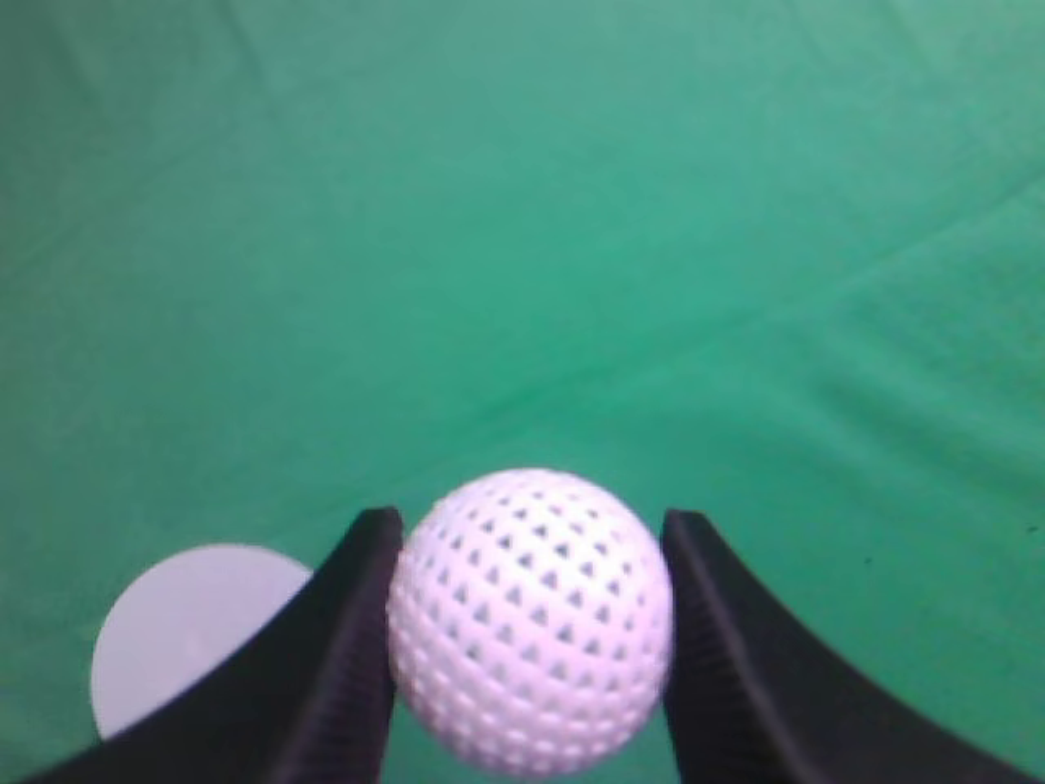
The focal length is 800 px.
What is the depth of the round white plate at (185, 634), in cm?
34.5
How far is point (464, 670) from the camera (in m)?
0.093
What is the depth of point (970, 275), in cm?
27.8
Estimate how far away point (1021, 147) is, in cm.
27.4
